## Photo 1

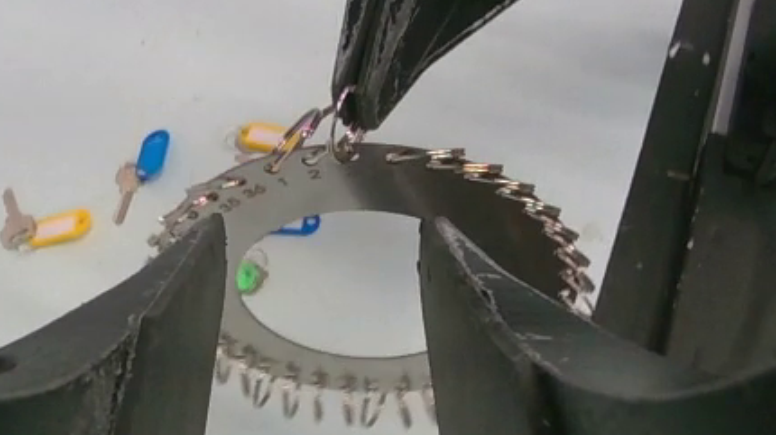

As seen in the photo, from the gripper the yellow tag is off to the left.
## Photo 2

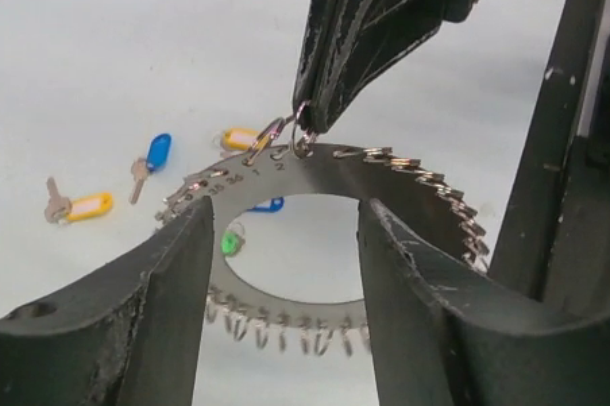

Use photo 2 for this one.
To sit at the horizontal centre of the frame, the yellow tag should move right.
